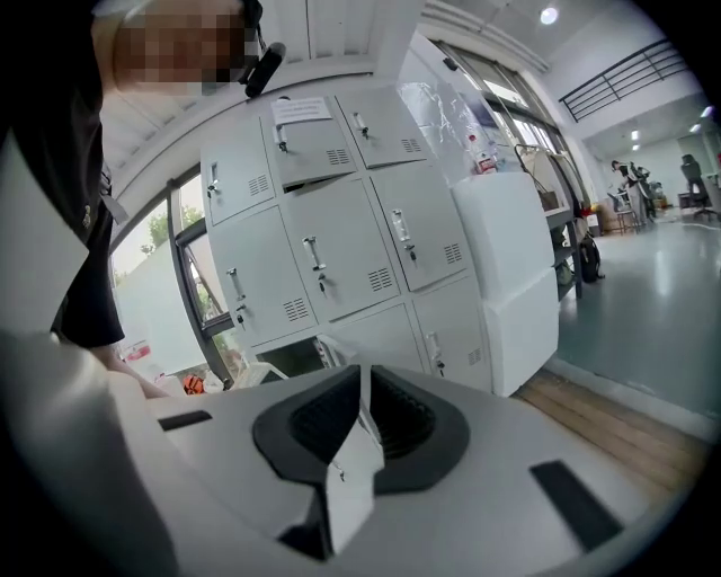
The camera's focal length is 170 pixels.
Give the pixel coordinates of a white cabinet. Don't guess: give "missing" if it isn't shown.
column 506, row 282
Distance, the surface at column 252, row 177 to the surface at column 425, row 203? Roughly is fine. Answer in a sentence.
The Euclidean distance from the surface at column 252, row 177 to the surface at column 425, row 203 measures 0.63 m.
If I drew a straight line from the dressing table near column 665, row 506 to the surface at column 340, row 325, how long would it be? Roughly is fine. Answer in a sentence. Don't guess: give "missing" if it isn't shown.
missing
